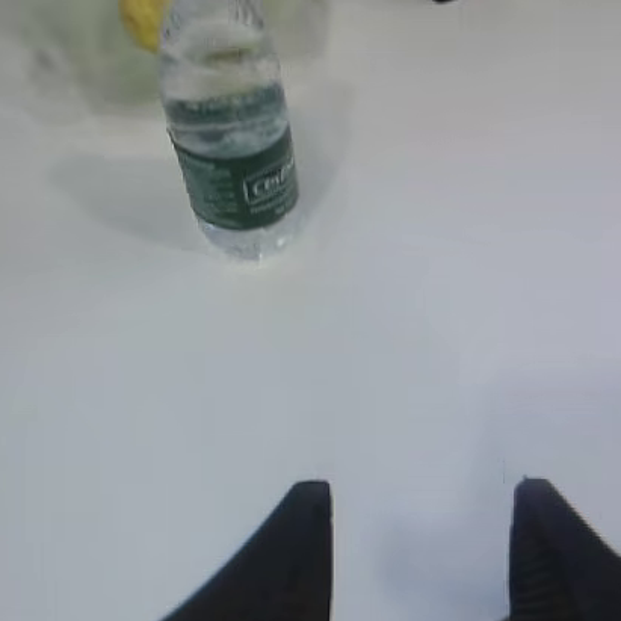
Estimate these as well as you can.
Operator: Tell me how to nudge the arm so it's aiming right at the bottle located at [224, 105].
Robot: 8.9 cm to the left; 4.9 cm up
Operator: How much does the wrist need to advance for the fingertips to be even with the bottle located at [224, 105]?
Robot: 25.7 cm
